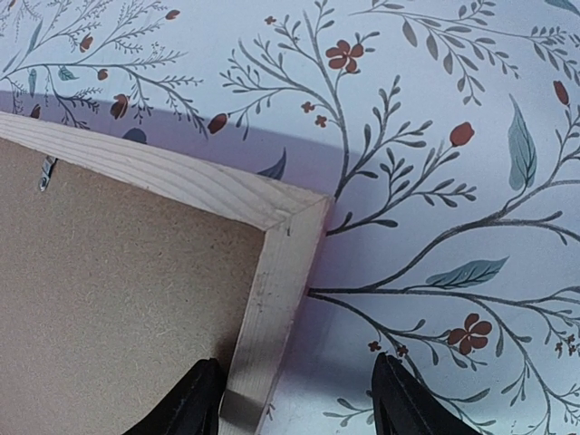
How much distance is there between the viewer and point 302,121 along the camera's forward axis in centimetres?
10.0

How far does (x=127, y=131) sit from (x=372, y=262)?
0.362ft

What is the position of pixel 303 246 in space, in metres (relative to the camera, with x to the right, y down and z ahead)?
(0.003, 0.009, 0.093)

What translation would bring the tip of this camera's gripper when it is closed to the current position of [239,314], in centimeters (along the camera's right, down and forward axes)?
(-1.9, -1.9, 0.8)

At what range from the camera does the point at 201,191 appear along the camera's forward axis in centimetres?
9.8

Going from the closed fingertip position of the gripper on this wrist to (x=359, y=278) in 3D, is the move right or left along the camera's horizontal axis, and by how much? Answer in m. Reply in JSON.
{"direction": "right", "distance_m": 0.021}

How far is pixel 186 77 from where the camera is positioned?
0.109m

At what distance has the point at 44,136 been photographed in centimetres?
10.7

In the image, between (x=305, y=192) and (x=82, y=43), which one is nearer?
(x=305, y=192)

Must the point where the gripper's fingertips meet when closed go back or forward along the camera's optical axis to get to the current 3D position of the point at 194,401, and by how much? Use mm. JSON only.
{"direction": "back", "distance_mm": 23}

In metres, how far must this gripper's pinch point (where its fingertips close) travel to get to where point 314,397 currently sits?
0.019

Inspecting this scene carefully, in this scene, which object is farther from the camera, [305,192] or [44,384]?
[44,384]

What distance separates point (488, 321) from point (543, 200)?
1.82 inches

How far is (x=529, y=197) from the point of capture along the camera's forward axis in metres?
0.084

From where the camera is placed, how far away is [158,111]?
0.368 feet

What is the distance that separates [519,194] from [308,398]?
105mm

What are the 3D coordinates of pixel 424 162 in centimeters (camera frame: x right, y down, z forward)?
(4.3, -1.7, 9.2)

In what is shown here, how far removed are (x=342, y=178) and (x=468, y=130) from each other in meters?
0.046

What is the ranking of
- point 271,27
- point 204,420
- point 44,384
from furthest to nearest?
1. point 44,384
2. point 271,27
3. point 204,420

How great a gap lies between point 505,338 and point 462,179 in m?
0.060

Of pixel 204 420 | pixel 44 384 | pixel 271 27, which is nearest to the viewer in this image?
pixel 204 420

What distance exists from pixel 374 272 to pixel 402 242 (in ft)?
0.043

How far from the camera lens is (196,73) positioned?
108 mm

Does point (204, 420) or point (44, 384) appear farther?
point (44, 384)

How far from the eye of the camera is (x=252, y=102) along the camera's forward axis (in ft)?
0.340

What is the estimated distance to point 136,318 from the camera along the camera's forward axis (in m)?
0.108

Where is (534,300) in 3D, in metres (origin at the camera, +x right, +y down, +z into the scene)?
(0.087, 0.030, 0.084)
